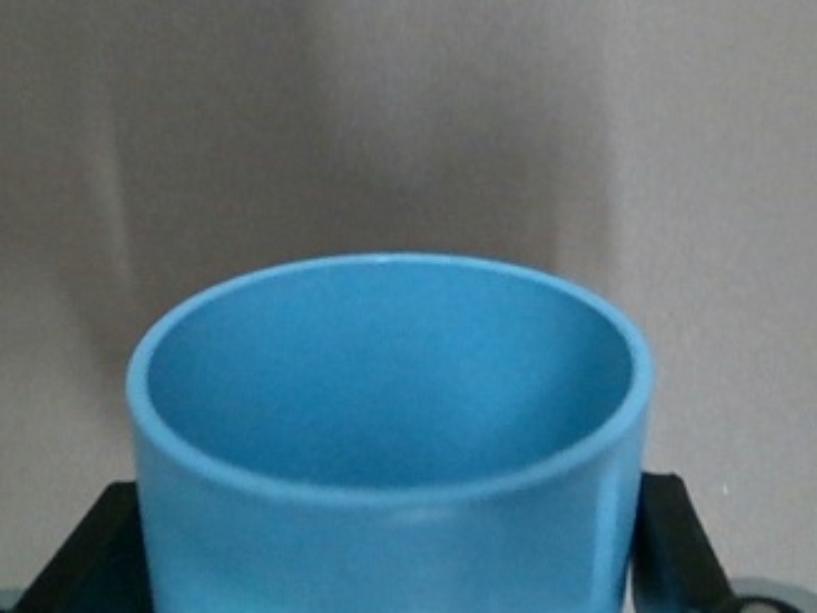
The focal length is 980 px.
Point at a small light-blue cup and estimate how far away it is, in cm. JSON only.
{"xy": [390, 443], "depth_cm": 17.0}
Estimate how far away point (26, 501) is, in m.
0.177
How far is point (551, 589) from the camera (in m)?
0.118
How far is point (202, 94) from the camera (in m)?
0.173
